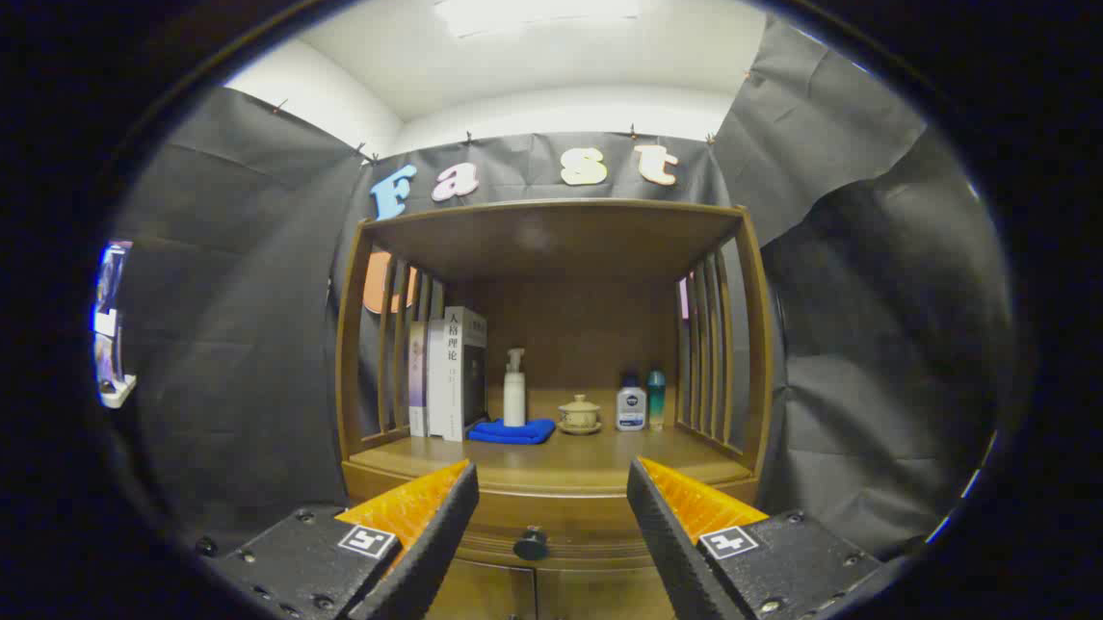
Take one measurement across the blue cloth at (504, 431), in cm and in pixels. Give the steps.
Physical size ≈ 15.1 cm
Edges: (469, 431), (552, 431)
Apparent size = 552 − 469 = 83 px
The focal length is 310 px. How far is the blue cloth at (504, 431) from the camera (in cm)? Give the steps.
Depth = focal length × physical size ÷ apparent size = 310 × 15.1 ÷ 83 = 56.4 cm
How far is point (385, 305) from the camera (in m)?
0.453
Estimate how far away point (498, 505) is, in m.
0.303
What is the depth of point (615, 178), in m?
1.212
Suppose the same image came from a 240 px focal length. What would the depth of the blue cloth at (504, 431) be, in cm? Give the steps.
Depth = focal length × physical size ÷ apparent size = 240 × 15.1 ÷ 83 = 43.7 cm
